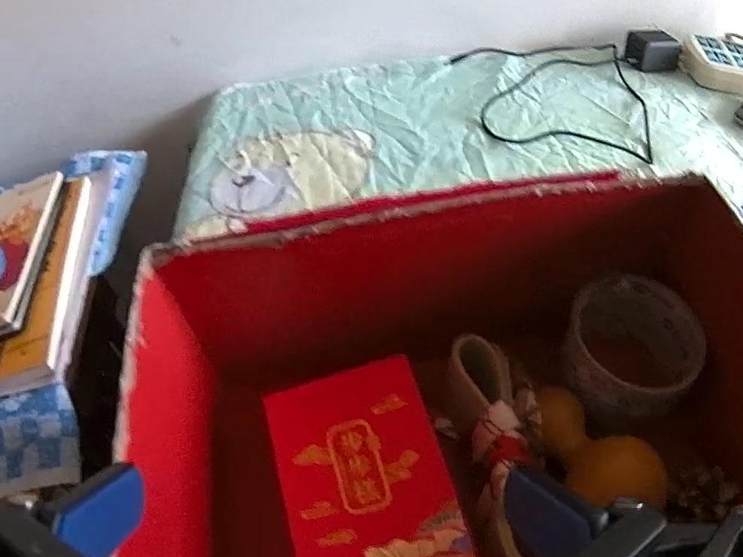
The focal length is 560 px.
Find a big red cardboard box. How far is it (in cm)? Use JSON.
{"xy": [235, 319], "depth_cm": 29.8}
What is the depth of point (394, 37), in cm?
56.8
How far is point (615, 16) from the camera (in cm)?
53.1
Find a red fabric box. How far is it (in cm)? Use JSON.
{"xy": [381, 540], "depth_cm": 24.3}
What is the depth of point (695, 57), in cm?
48.9
